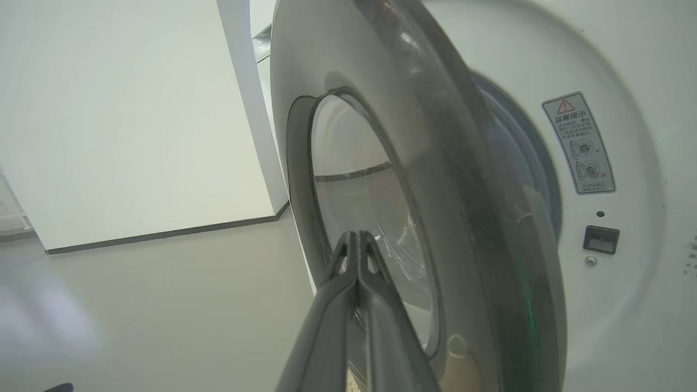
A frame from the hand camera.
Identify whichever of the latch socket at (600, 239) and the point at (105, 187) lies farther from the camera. The point at (105, 187)
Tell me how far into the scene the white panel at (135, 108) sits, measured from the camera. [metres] 1.213 metres
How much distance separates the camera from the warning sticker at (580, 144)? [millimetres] 200 millimetres
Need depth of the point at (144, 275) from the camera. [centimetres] 114.6 centimetres
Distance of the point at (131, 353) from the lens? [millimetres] 730 millimetres
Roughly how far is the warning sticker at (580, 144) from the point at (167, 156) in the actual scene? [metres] 1.555 metres
